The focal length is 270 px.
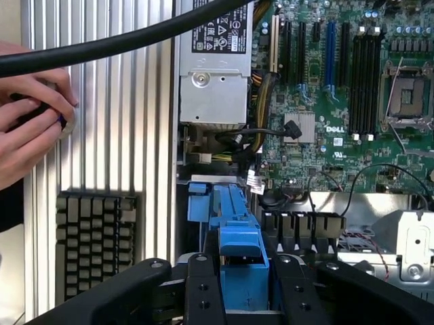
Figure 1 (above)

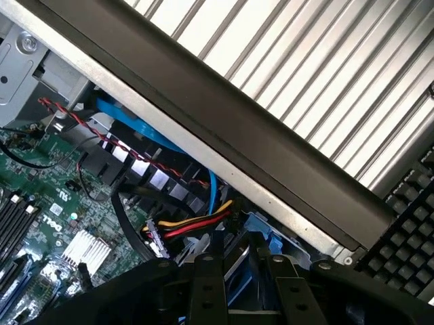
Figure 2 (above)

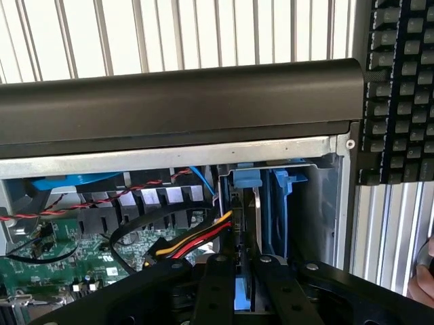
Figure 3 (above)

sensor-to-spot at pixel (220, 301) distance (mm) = 78
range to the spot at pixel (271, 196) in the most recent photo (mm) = 209
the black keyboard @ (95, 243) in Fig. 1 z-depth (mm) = 400
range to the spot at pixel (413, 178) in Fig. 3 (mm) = 294
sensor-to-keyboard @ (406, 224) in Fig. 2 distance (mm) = 300
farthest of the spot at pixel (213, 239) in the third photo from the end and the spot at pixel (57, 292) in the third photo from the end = spot at pixel (57, 292) in the third photo from the end
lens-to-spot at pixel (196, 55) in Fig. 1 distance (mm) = 246
